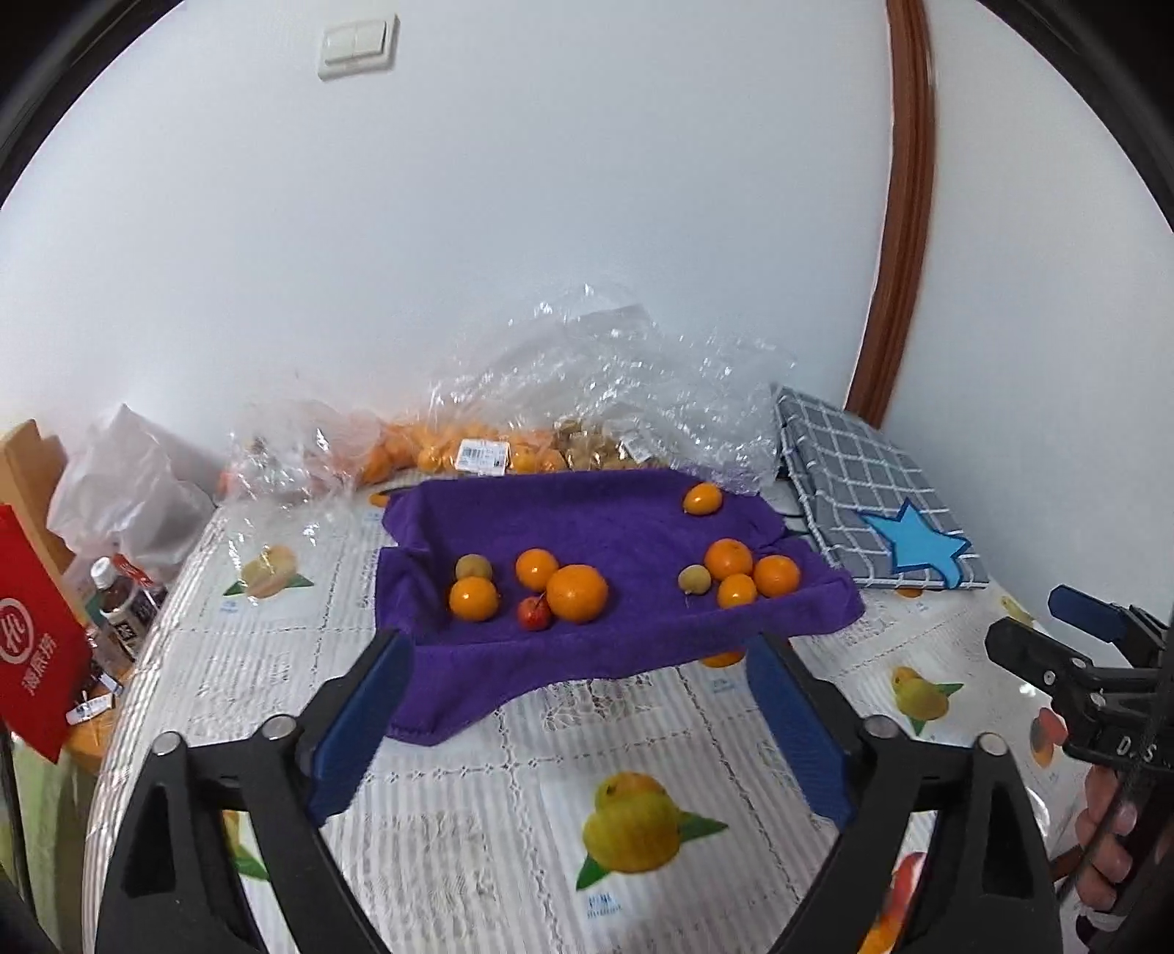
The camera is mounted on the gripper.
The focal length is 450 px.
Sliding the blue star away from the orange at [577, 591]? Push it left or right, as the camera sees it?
right
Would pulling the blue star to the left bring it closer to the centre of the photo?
yes
